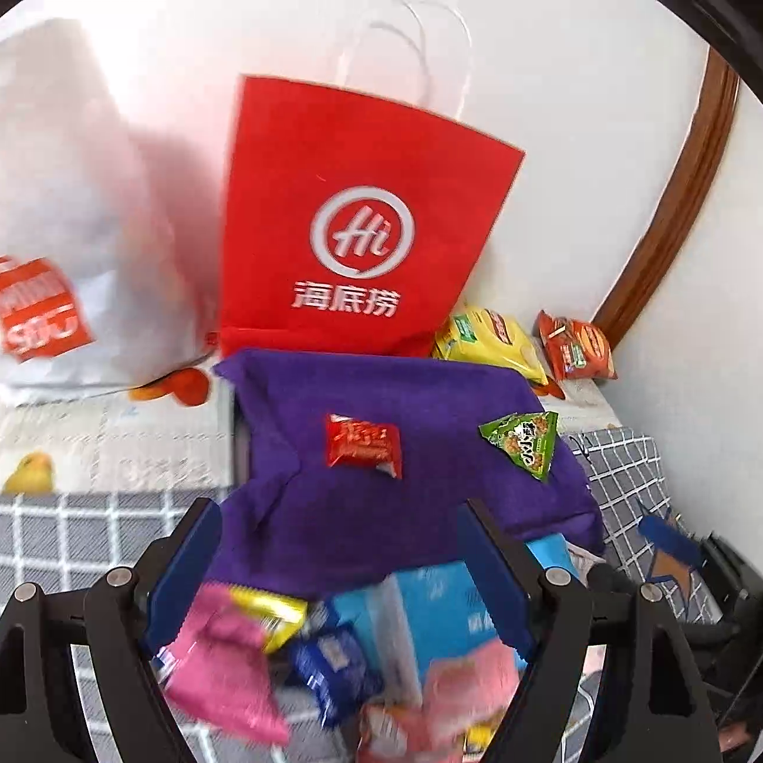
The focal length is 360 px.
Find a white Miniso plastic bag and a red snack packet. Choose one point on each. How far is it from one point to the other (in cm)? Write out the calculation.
White Miniso plastic bag: pixel (49, 266), depth ≈ 17.1 cm
Red snack packet: pixel (359, 444), depth ≈ 29.2 cm
Gap across the image ≈ 24.5 cm
Depth gap = 29.2 - 17.1 = 12.1 cm
Total distance = √(gap across the image² + depth gap²) = √(24.5² + 12.1²) = 27.3 cm
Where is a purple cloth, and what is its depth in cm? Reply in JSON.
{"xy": [307, 528], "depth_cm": 25.4}
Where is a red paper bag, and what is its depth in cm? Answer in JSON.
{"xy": [362, 205], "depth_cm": 24.7}
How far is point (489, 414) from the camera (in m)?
0.38
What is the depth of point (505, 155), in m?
0.21
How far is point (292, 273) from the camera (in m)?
0.29
